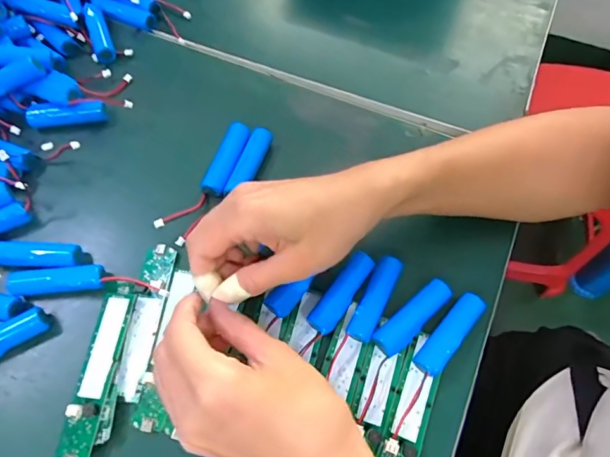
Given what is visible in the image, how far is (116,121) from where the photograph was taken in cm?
41.1

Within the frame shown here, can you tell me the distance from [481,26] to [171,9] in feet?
1.055

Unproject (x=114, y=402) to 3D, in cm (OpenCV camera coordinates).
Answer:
(-13.2, 12.0, 31.2)

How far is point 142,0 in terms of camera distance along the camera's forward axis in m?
0.460

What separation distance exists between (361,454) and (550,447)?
204 mm

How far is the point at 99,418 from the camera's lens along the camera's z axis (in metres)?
0.305

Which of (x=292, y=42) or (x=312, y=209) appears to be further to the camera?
(x=292, y=42)

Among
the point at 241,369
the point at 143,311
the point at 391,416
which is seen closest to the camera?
the point at 241,369

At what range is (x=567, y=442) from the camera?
1.158 ft

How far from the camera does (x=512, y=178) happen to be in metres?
0.311

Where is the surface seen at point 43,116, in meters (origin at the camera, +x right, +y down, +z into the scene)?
(-0.232, -0.100, 0.400)

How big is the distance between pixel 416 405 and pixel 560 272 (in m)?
0.880

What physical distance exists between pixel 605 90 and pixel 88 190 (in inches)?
37.31

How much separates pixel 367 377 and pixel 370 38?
324mm

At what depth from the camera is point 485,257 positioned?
0.368m

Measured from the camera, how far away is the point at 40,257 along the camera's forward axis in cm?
34.7

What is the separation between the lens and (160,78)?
0.436 metres

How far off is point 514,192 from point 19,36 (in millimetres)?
457

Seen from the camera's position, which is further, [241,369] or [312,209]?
[312,209]

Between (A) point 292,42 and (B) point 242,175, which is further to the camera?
(A) point 292,42

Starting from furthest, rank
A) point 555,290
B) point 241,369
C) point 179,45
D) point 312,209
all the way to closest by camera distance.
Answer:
point 555,290, point 179,45, point 312,209, point 241,369

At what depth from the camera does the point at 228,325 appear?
0.924 ft

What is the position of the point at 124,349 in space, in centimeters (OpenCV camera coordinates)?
(-13.2, 8.9, 33.2)
